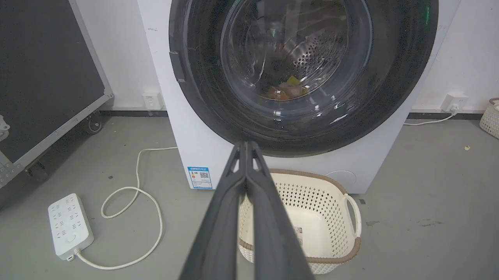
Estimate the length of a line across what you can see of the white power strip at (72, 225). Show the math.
Real size ≈ 11.1 cm
Edges: (52, 233), (87, 221)
Apparent size = sqrt((87 - 52)^2 + (233 - 221)^2) = 37 px
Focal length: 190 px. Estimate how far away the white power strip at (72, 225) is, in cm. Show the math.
Distance = focal length * real size / apparent size = 190 * 11.1 / 37 = 57.0 cm
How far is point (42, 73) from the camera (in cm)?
71.0
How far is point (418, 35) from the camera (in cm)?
32.4
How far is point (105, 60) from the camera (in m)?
0.996
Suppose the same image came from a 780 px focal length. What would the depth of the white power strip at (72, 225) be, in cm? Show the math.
Distance = focal length * real size / apparent size = 780 * 11.1 / 37 = 234.0 cm
